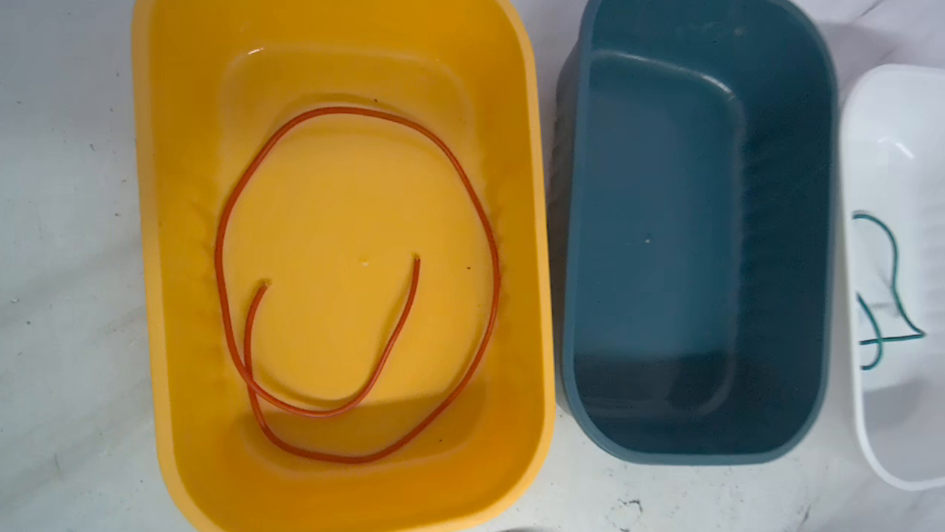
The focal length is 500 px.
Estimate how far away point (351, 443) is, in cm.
26.8
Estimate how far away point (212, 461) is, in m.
0.217
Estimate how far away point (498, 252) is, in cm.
28.2
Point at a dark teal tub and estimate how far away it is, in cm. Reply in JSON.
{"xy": [696, 91], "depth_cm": 33.1}
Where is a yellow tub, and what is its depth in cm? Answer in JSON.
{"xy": [283, 21], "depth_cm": 24.4}
